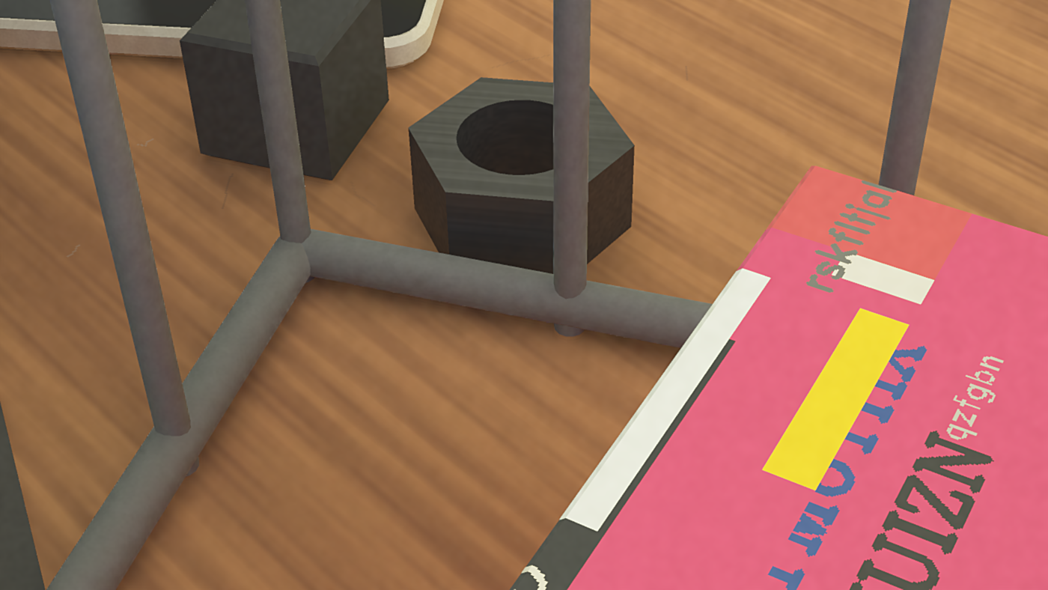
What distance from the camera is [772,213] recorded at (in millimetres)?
319

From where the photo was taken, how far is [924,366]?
0.590 feet

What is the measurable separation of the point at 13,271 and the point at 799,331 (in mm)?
182

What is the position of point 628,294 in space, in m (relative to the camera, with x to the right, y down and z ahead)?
(0.019, 0.000, 0.285)

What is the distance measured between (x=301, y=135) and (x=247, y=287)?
1.80 inches

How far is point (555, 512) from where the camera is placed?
0.26m

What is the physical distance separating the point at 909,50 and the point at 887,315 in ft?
0.20

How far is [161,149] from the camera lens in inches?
13.32

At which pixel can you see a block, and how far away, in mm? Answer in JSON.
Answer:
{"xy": [320, 74], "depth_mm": 310}

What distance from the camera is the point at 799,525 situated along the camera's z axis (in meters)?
0.16

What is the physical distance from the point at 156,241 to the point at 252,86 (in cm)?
3.7

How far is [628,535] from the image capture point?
0.16 m

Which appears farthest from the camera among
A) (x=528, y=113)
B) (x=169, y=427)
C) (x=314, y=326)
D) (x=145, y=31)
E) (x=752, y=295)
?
(x=145, y=31)

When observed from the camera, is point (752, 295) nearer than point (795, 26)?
Yes

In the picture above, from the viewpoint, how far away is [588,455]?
0.886ft

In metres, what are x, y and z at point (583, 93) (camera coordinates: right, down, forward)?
(0.010, -0.033, 0.257)

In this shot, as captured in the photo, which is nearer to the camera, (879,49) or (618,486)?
(618,486)

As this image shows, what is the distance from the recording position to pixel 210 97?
1.061 feet
